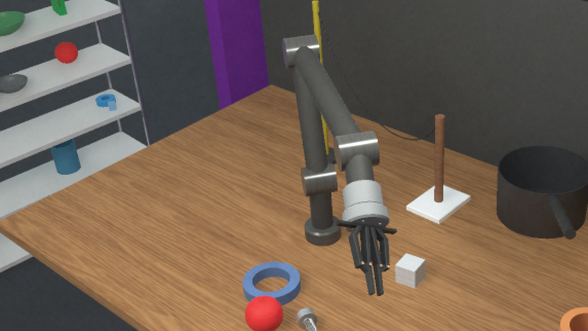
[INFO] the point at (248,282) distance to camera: 5.3 ft
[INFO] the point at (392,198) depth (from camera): 6.2 ft
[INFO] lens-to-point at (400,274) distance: 5.3 ft
